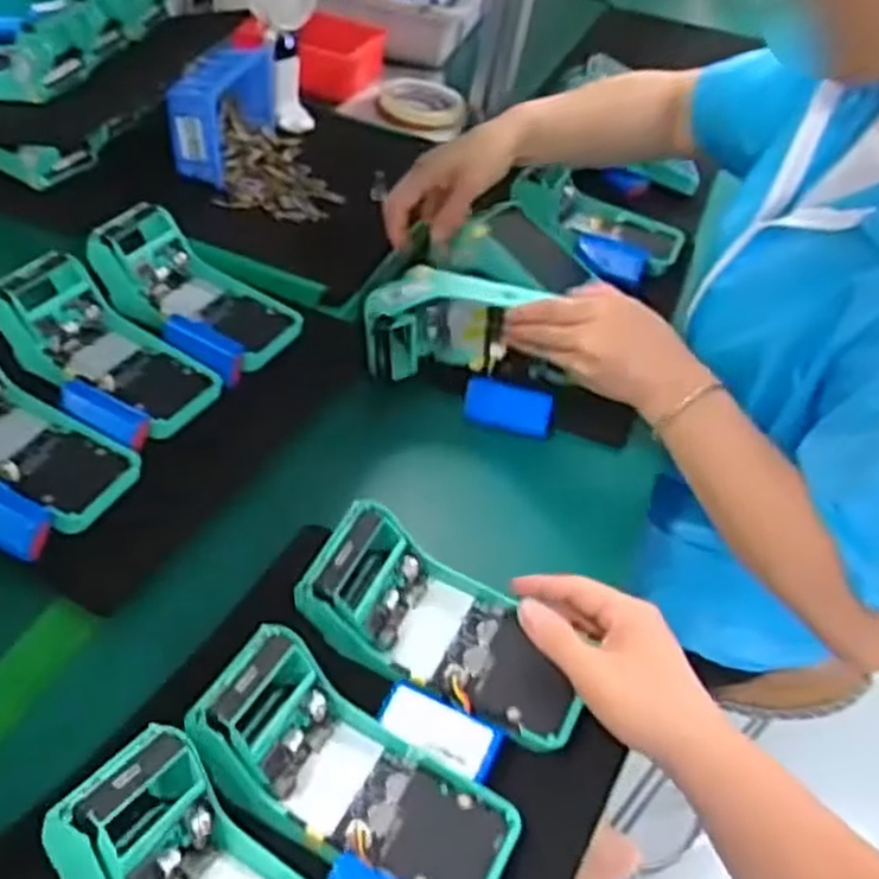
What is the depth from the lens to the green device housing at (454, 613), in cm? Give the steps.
Edge pixels: (321, 549), (572, 733)
Actual span parallel to the image plane ~ 18.6 cm
Apparent span = sqrt((572 - 321)**2 + (733 - 549)**2) = 311 px
Focal length ~ 870 px
Distance from the camera = focal length * actual span / apparent span = 870 * 18.6 / 311 = 52.0 cm
